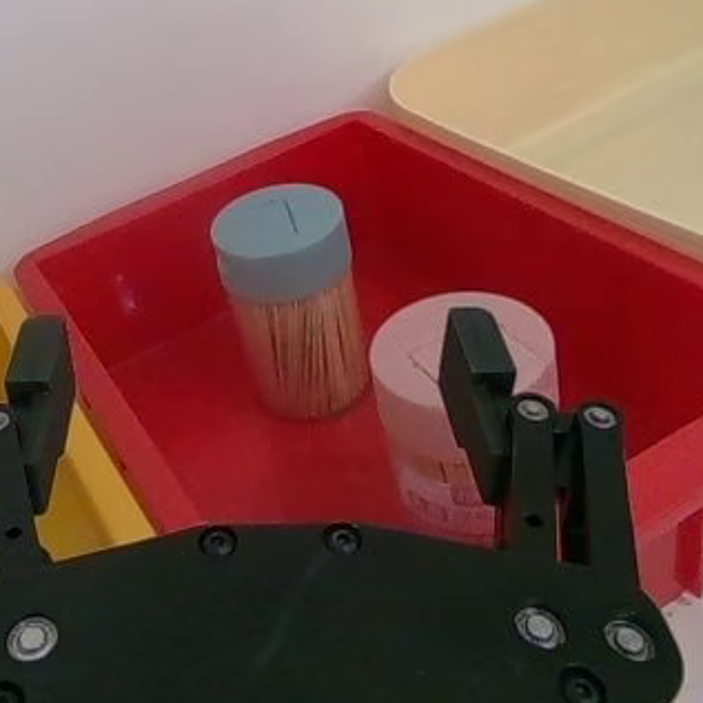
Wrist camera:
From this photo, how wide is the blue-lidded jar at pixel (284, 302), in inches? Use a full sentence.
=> The true width of the blue-lidded jar at pixel (284, 302) is 1.8 inches.
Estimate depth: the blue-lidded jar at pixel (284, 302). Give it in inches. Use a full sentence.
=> The depth of the blue-lidded jar at pixel (284, 302) is 12.5 inches.
